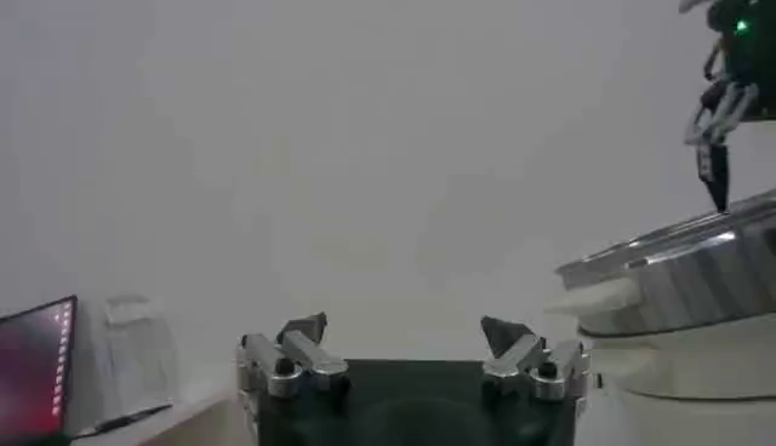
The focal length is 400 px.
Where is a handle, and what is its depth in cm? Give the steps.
Pixel: (610, 296)
Edges: (546, 310), (638, 289)
Size in the image = sqrt((638 - 546)**2 + (310 - 289)**2) = 94 px
True size ~ 8.8 cm
Depth = focal length * true size / size in the image = 400 * 8.8 / 94 = 37.4 cm
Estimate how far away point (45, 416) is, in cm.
69.1
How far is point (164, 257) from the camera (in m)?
0.716
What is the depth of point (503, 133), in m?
0.703
